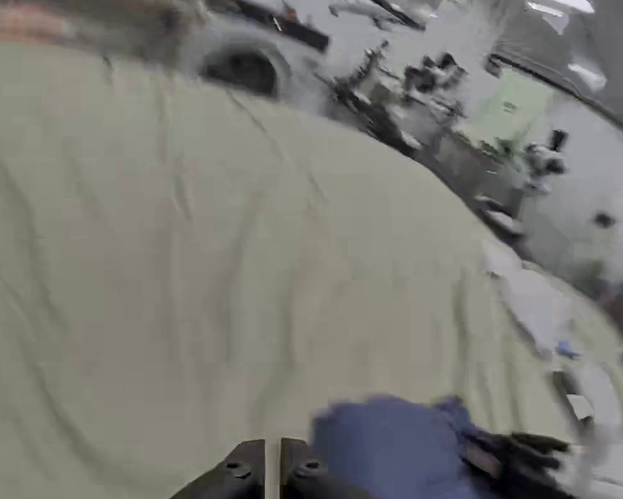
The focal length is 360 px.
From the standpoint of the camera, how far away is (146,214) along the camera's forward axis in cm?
30.9

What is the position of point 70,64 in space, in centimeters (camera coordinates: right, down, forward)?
(-45.3, -37.7, 54.9)

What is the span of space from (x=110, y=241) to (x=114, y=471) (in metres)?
0.18

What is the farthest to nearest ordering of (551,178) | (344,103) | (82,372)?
(344,103)
(551,178)
(82,372)

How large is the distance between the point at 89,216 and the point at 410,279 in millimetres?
398

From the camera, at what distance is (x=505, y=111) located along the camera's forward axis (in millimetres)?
4773

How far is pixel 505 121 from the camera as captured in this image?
4715mm

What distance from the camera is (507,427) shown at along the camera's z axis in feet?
1.19

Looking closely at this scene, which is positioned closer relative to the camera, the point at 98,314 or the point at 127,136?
the point at 98,314

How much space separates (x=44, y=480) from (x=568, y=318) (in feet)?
3.49

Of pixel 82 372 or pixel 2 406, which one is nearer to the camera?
pixel 2 406

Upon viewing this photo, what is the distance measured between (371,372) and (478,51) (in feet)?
25.17

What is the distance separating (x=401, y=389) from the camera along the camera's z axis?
0.32 metres

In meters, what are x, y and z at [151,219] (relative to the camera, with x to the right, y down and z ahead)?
(-0.144, -0.029, 0.309)

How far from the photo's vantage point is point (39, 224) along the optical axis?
23.0 cm

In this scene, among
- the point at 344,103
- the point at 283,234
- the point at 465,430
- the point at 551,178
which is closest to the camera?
the point at 465,430

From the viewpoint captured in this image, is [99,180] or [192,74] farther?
[192,74]

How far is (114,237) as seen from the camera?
26.7cm

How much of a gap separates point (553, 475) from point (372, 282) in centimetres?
28.6

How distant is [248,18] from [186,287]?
54.00 inches

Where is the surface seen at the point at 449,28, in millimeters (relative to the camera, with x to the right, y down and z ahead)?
(2639, -4096, 5749)

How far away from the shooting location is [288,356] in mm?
274

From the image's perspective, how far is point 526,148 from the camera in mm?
3848
